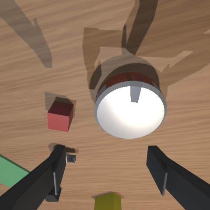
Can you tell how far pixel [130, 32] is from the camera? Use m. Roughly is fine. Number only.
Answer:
0.16
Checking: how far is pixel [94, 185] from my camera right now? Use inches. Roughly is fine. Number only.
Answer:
13
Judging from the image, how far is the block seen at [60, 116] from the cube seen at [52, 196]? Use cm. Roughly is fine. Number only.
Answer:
23
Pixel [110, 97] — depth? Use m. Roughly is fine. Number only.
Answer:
0.17
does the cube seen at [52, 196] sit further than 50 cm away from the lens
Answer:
no
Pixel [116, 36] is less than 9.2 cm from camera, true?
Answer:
no
